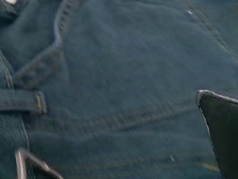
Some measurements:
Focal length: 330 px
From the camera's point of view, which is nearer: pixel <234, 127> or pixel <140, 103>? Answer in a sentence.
Of the two, pixel <234, 127> and pixel <140, 103>, the one nearest the camera is pixel <234, 127>.
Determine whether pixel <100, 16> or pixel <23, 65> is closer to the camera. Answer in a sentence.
Between pixel <100, 16> and pixel <23, 65>, the lens is nearest to pixel <23, 65>.
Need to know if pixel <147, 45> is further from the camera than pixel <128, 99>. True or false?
True
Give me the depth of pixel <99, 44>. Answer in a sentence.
Judging by eye, pixel <99, 44> is 245 mm from the camera.
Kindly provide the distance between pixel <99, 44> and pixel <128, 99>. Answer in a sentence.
Going straight from pixel <99, 44> to pixel <128, 99> covers 49 mm.
